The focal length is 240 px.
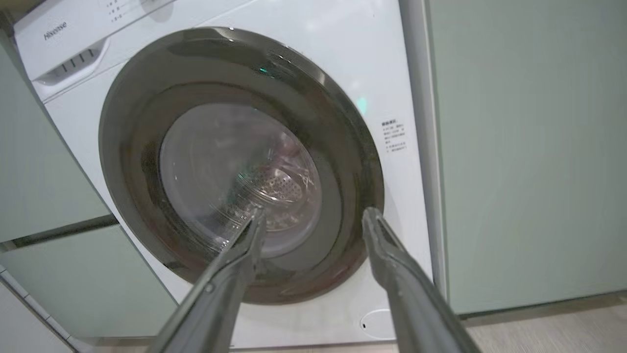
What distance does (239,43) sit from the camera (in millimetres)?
319

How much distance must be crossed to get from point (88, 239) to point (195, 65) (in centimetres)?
52.0

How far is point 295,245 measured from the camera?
46.0cm

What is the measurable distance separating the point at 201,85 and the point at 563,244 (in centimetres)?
68.1

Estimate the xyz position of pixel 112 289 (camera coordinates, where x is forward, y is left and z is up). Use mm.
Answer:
(621, 530, -306)

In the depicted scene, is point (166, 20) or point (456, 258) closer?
point (166, 20)

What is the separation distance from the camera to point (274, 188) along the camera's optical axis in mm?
454

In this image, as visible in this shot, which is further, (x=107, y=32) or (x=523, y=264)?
(x=523, y=264)

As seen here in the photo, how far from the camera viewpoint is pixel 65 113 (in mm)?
410

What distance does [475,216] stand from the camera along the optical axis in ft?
1.362

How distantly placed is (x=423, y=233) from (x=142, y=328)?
0.821 metres

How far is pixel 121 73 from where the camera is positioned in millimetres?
355

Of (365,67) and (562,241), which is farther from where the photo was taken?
(562,241)

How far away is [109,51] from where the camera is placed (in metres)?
0.366

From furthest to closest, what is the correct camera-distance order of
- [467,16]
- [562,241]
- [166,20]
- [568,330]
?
[568,330] → [562,241] → [166,20] → [467,16]

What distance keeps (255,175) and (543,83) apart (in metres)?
0.470

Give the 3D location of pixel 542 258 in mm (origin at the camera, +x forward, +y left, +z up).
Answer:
(435, -436, -158)

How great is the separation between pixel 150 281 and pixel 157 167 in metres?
0.340

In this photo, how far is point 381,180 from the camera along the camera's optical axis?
0.354m

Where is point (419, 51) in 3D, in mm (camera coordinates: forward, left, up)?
(329, -149, 170)

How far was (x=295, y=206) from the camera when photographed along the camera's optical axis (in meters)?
0.457

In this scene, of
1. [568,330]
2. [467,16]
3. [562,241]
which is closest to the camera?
[467,16]

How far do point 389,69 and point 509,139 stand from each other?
0.219 meters
